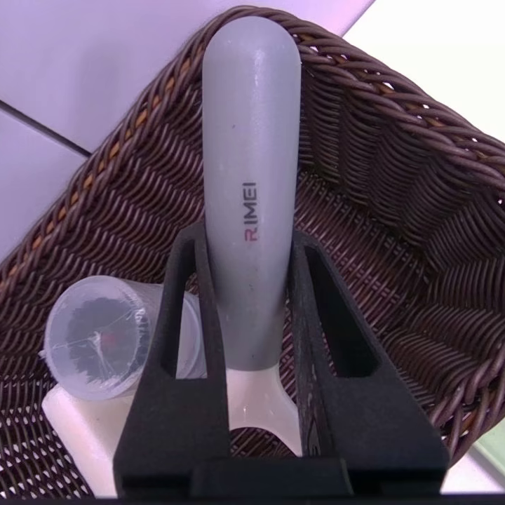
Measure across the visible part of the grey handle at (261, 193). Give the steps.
Physical span ~ 2.3 cm
Endpoints: (204, 193), (295, 194)
Span in pixels = sqrt((295 - 204)**2 + (194 - 193)**2) = 91 px
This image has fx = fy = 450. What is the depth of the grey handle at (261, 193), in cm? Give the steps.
Distance = focal length * physical span / span in pixels = 450 * 2.3 / 91 = 11.4 cm
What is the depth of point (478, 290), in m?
0.197
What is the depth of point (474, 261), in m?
0.202
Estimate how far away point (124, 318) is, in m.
0.138
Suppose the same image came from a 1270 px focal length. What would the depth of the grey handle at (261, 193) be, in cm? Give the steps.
Distance = focal length * physical span / span in pixels = 1270 * 2.3 / 91 = 32.1 cm
